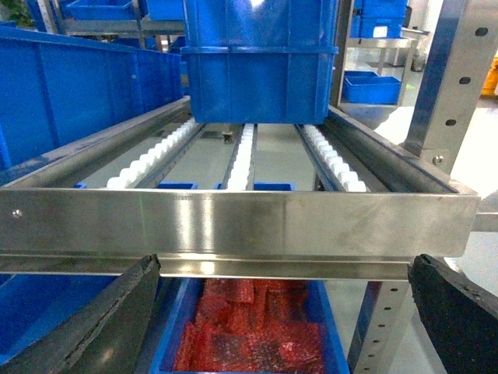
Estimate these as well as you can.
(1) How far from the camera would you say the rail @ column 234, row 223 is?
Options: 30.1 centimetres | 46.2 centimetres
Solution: 30.1 centimetres
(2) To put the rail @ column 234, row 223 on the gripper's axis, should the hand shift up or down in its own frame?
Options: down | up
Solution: down
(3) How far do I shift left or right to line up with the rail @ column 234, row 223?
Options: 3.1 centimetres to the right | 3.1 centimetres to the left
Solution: 3.1 centimetres to the left
